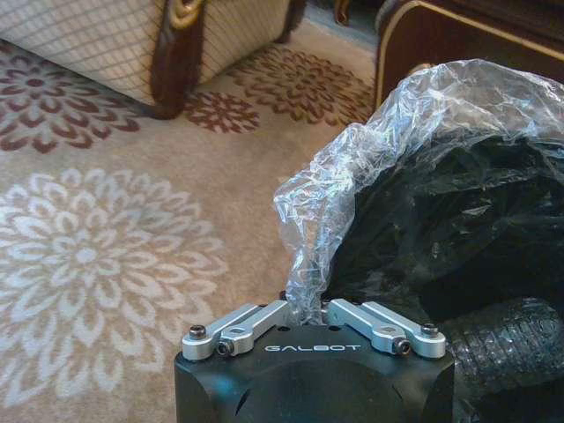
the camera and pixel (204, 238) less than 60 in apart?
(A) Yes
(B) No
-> A
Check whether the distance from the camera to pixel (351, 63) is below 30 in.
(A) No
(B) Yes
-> A
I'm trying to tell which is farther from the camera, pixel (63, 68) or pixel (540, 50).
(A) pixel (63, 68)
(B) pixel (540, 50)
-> A
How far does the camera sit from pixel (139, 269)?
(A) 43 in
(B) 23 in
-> B
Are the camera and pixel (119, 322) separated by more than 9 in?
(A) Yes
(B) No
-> A
